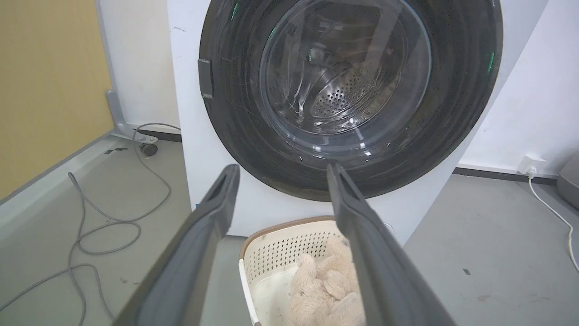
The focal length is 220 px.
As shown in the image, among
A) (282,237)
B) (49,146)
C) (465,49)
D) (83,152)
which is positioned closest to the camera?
(465,49)

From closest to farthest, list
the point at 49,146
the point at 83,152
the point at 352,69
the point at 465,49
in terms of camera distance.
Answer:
the point at 465,49 < the point at 352,69 < the point at 49,146 < the point at 83,152

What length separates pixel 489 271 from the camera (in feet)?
2.18

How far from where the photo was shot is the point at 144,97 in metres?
0.97

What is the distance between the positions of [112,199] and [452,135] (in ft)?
3.27

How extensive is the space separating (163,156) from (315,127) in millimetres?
788

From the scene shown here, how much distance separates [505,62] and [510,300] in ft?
2.21

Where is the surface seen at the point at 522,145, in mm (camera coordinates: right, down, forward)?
(1179, -72, 1037)

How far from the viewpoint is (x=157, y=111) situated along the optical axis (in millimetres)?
1009

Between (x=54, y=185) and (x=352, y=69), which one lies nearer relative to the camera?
(x=352, y=69)

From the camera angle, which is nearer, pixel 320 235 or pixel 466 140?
pixel 466 140

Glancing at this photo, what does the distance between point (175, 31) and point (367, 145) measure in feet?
1.41

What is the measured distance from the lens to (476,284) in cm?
62.4

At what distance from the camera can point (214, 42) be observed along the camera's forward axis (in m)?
0.34

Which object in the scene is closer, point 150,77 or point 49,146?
point 49,146

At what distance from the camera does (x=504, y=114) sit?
0.96 m

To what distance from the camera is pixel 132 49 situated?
867 mm

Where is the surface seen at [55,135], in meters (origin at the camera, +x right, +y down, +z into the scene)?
(-0.791, -0.081, 0.714)

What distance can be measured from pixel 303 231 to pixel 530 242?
0.92 metres

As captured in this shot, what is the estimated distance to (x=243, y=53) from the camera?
368 millimetres

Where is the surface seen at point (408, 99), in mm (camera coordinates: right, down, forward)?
(243, -119, 436)

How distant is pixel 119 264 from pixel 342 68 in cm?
73.1

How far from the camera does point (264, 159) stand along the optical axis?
45.6 centimetres
